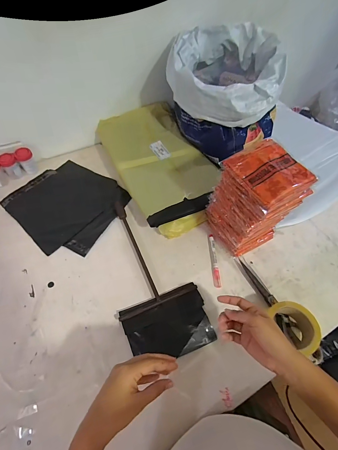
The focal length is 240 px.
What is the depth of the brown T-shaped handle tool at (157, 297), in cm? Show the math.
Opposite edges: (120, 202), (120, 321)
Actual size across the view ≈ 29.6 cm
Size in pixels = 321 - 202 = 119 px
Distance from the camera = focal length * actual size / size in pixels = 240 * 29.6 / 119 = 59.7 cm
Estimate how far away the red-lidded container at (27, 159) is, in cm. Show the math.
Opposite edges: (20, 147), (34, 174)
Actual size across the view ≈ 8.8 cm
Size in pixels = sqrt((34 - 20)^2 + (174 - 147)^2) = 30 px
Distance from the camera = focal length * actual size / size in pixels = 240 * 8.8 / 30 = 70.4 cm
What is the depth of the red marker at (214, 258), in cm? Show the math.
Opposite edges: (210, 234), (218, 288)
Actual size across the view ≈ 13.5 cm
Size in pixels = sqrt((218 - 210)^2 + (288 - 234)^2) = 55 px
Distance from the camera = focal length * actual size / size in pixels = 240 * 13.5 / 55 = 58.9 cm
